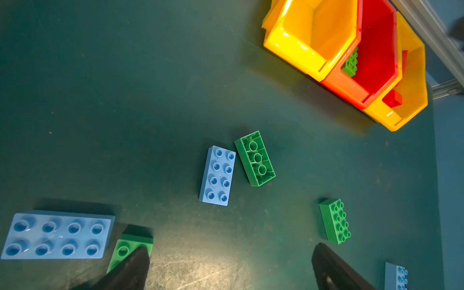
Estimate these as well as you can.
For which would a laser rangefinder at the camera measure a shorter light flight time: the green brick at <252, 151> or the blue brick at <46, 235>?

The blue brick

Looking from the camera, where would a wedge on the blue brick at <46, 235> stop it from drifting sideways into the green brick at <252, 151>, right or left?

Right

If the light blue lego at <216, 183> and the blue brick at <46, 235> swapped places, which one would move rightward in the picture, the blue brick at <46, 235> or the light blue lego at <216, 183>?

The blue brick

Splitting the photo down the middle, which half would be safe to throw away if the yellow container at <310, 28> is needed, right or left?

Left

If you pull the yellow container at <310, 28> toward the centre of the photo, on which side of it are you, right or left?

Left

